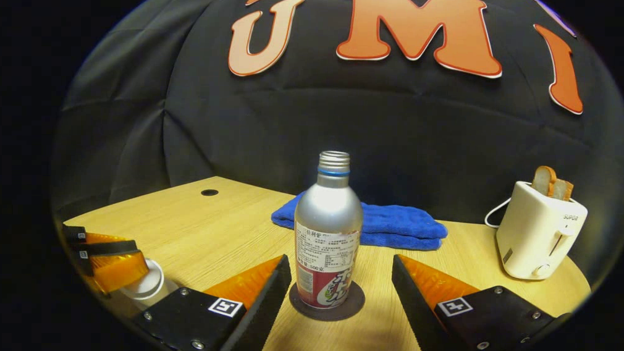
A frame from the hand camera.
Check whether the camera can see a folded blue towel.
Yes.
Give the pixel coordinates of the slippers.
Not in the image.
